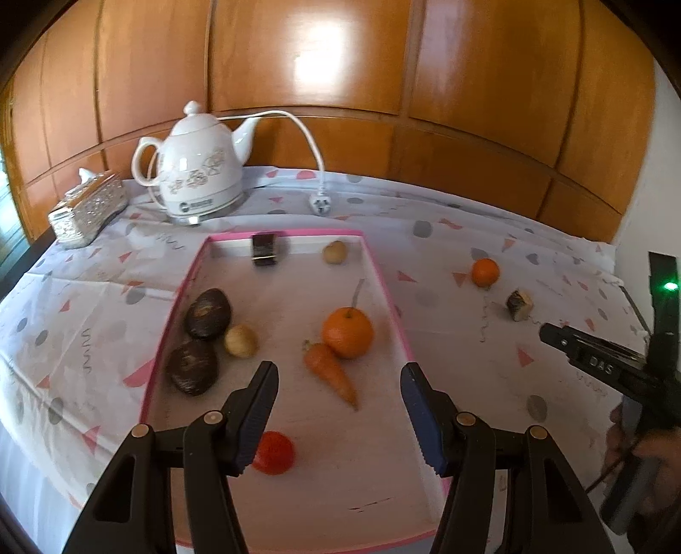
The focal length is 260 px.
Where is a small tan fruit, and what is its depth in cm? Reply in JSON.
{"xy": [334, 252], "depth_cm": 28.6}
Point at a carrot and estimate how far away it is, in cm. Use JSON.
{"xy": [330, 373], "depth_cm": 18.2}
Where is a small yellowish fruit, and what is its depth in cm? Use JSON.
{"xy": [241, 340], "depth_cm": 18.7}
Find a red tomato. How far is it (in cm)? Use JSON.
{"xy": [273, 453], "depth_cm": 12.7}
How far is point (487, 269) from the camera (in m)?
0.291
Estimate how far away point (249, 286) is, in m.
0.259
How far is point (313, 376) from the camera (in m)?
0.193
